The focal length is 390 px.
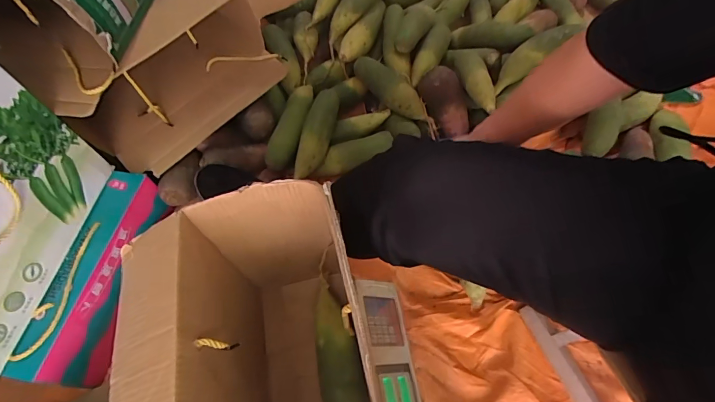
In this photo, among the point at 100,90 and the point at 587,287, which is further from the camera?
the point at 100,90

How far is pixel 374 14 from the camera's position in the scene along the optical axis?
90.8 cm

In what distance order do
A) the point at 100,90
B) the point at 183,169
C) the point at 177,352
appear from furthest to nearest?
the point at 183,169
the point at 100,90
the point at 177,352

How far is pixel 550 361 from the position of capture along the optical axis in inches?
24.27

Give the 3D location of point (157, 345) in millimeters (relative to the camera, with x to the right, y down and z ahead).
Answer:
(-158, 114, 307)

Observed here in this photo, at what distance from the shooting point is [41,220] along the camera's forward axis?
22.36 inches

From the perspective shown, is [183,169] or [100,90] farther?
[183,169]

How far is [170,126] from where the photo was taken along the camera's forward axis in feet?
2.395

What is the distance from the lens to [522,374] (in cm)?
59.3

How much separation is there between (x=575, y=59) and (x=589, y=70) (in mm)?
18

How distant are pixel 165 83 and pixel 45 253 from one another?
0.368 meters

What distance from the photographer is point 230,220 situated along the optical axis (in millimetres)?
401

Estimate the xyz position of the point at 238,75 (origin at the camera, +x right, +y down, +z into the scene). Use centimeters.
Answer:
(-23.6, -24.9, 76.9)

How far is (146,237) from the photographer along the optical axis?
0.365 m

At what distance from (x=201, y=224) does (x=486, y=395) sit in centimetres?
49.0

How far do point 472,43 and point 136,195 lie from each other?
74.3 centimetres

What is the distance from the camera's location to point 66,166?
0.594 meters

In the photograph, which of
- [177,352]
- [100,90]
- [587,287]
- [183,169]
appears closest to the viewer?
[177,352]

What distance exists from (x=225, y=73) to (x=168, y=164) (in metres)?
0.215

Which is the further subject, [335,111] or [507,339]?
[335,111]

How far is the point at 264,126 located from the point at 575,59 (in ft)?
1.833

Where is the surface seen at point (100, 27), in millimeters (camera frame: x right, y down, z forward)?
(-364, -247, 551)

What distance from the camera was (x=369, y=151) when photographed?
2.493 ft
